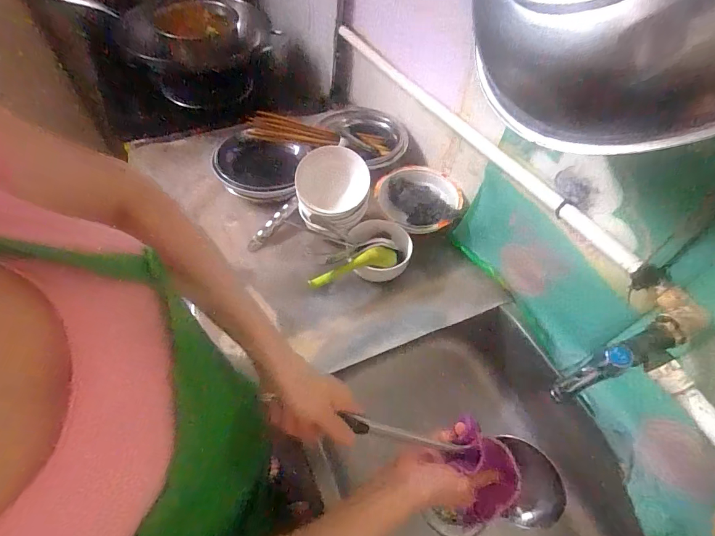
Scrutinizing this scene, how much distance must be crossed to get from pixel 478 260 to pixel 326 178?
0.29m

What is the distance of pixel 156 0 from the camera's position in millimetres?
863

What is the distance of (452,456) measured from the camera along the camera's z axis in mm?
410

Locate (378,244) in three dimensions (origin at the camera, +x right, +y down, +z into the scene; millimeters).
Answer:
(33, -38, 604)

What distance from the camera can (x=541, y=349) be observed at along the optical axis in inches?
23.58

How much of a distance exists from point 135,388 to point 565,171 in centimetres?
50.9

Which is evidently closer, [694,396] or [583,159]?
[694,396]

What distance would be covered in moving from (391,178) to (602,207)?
13.58 inches

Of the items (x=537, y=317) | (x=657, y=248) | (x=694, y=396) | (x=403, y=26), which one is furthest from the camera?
(x=403, y=26)

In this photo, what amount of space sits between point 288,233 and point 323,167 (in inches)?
5.31

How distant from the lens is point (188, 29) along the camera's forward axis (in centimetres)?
89.9

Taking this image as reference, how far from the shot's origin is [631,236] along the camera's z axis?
1.379 feet

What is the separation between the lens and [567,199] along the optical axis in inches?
18.87

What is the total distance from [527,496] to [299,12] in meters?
0.94

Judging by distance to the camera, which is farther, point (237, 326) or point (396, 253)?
point (396, 253)

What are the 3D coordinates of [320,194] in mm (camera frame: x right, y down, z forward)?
(-55, -111, 574)

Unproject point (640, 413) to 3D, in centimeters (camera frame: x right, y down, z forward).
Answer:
(35.3, 18.1, 47.8)

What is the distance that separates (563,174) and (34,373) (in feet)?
1.78

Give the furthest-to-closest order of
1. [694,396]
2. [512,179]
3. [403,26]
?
1. [403,26]
2. [512,179]
3. [694,396]

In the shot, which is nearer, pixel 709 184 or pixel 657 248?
pixel 709 184

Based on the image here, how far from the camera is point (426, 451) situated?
410 mm

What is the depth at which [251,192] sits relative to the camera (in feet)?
2.20

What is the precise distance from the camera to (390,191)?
27.00 inches
